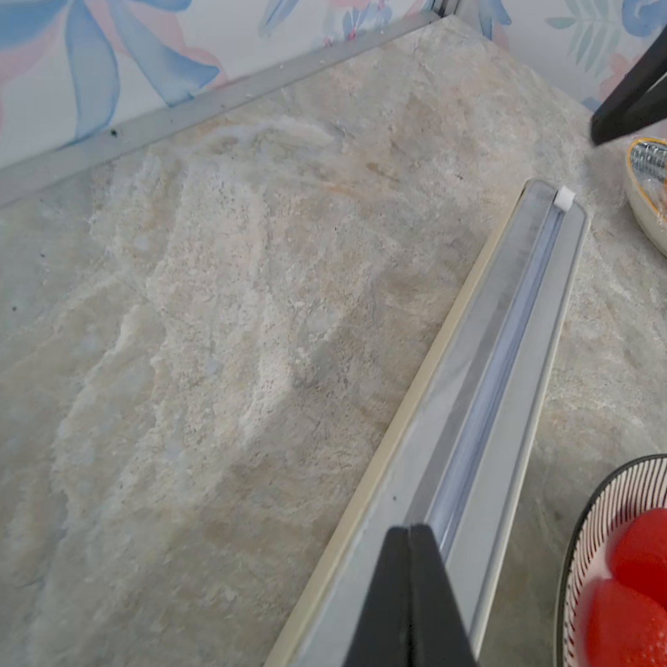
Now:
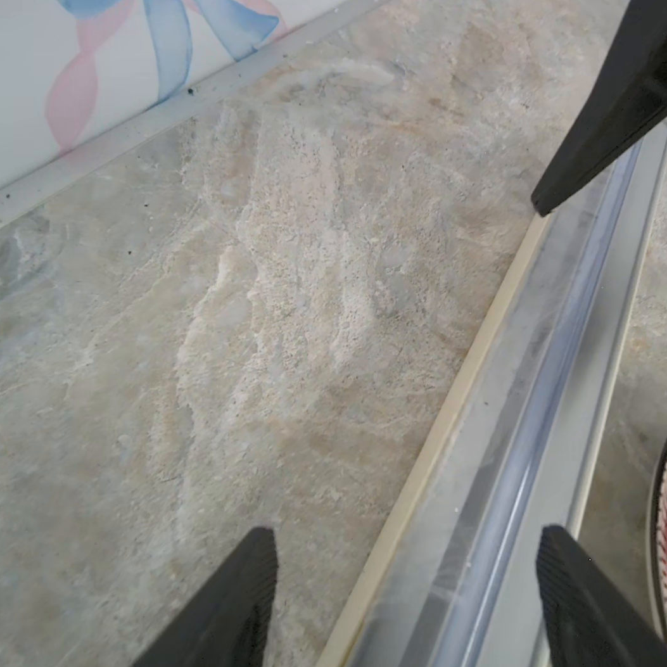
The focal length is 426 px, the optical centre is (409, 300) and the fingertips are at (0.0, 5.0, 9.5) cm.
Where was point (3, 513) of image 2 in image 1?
out of view
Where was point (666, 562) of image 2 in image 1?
[574, 655]
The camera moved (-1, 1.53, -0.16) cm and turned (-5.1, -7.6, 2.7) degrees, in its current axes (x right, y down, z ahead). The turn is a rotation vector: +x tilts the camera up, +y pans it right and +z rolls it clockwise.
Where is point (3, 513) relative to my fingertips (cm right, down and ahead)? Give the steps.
Same point in image 1: out of view, so can't triangulate
Depth: about 15.2 cm
Right of the camera: about -14.6 cm
Down from the camera: about 7.1 cm
From the fingertips = (right, down, depth) - fingertips = (-14.6, 7.1, 15.2) - (0.0, 5.0, 9.5) = (-14.6, 2.1, 5.7) cm
If I closed now, would that point be between the fingertips? no
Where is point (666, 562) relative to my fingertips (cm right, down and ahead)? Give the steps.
Same point in image 1: (574, 655)
Lens distortion: small, but non-square pixels can throw off triangulation
Depth: about 17.9 cm
Right of the camera: about 10.8 cm
Down from the camera: about 10.3 cm
From the fingertips = (right, down, depth) - fingertips = (10.8, 10.3, 17.9) - (0.0, 5.0, 9.5) = (10.8, 5.3, 8.4) cm
If I closed now, would that point be between the fingertips? no
